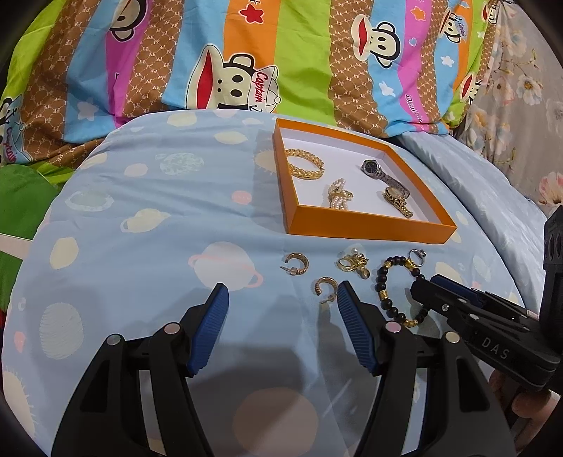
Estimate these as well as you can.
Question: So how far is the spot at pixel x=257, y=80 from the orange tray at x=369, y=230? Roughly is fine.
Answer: 0.44 metres

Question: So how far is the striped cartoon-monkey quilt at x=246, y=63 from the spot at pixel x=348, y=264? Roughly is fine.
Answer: 0.47 metres

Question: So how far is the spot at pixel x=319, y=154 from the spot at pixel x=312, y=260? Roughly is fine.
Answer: 0.19 metres

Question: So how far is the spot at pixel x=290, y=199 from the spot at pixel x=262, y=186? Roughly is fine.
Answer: 0.05 metres

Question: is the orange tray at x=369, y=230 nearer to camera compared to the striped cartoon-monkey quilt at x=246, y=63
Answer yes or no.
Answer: yes

